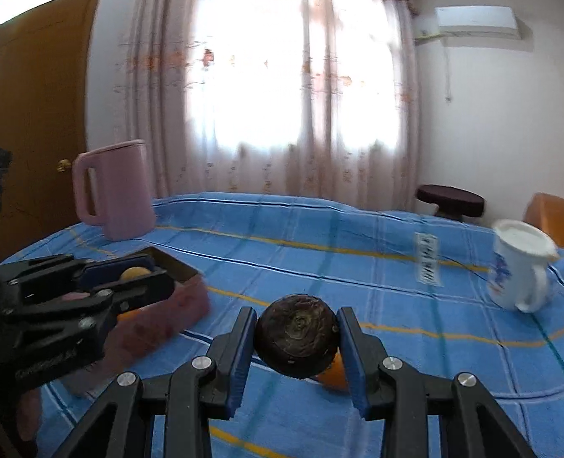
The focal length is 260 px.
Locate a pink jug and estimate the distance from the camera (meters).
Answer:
[113,195], 0.471 meters

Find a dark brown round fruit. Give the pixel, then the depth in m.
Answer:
[296,342], 0.099 m

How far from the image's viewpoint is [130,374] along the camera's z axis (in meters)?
0.064

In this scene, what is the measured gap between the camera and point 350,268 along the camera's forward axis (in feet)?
1.160

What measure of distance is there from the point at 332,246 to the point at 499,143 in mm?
2243

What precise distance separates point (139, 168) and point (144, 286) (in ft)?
1.538

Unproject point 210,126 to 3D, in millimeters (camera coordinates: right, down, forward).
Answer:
(-342, -491, 1125)

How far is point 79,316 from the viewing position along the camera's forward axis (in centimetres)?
8.7

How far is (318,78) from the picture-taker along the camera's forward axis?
135.5cm

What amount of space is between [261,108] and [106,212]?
1.032 metres

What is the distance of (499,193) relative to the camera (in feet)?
5.327

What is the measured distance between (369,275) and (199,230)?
34.3 cm

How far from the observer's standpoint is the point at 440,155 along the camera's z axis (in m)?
2.033

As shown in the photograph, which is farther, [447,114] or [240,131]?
[447,114]

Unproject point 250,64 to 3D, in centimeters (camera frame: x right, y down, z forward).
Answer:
(-17.3, -86.1, 114.5)

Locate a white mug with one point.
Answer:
[520, 271]

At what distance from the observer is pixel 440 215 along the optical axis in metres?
1.730

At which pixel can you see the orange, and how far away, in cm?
[334, 374], 16.7 cm

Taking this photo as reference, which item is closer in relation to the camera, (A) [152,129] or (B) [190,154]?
(A) [152,129]

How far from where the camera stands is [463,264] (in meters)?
0.318

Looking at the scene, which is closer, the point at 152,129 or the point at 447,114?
the point at 152,129

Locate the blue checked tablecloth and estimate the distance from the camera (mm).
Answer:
(313, 252), 404 mm
